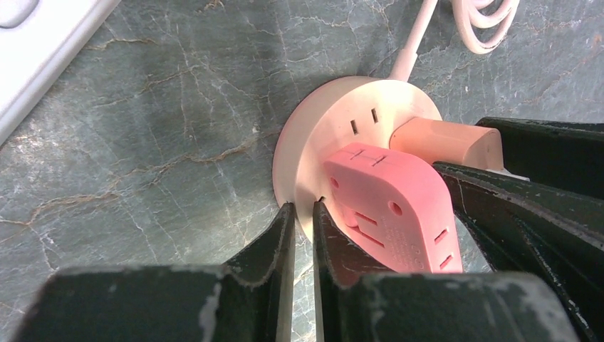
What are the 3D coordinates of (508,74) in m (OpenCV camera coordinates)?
(0.167, -0.081, 0.253)

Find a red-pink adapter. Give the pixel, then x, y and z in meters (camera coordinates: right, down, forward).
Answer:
[392, 206], at (0.031, 0.013, 0.111)

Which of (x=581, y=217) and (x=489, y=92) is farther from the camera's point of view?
(x=489, y=92)

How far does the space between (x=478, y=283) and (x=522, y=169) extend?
0.130 meters

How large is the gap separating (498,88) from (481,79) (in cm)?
2.8

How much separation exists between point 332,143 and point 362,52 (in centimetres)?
6.5

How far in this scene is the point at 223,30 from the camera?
13.3 cm

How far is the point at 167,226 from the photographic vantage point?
0.477ft

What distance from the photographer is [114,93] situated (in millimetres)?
119

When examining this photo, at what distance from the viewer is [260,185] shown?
0.541ft

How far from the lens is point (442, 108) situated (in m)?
0.223

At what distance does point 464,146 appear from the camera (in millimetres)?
127

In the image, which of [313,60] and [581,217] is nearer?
[581,217]

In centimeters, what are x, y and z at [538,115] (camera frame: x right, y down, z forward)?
(22.9, -5.6, 30.1)

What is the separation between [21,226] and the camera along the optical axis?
0.117m

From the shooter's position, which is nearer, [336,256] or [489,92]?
[336,256]

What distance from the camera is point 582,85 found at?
0.333 metres

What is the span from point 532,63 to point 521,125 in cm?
19.1
